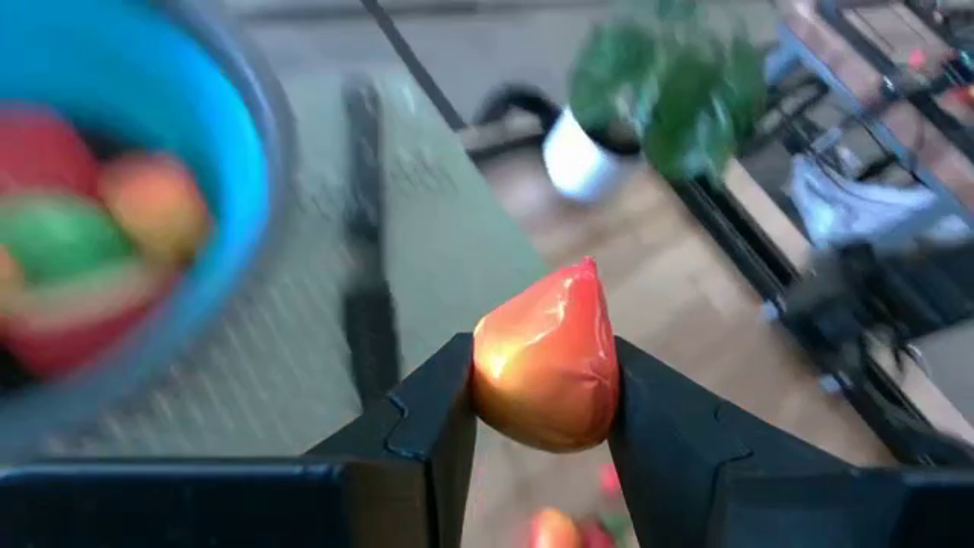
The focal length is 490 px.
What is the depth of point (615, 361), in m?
0.09
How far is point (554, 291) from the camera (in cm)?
9.2
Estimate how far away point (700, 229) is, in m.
0.64
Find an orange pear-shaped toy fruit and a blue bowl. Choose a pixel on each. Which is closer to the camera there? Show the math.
Orange pear-shaped toy fruit: at (545, 366), depth ≈ 8.4 cm
Blue bowl: at (140, 66), depth ≈ 19.5 cm
Comparison: 8.4 < 19.5
Closer to the camera: orange pear-shaped toy fruit
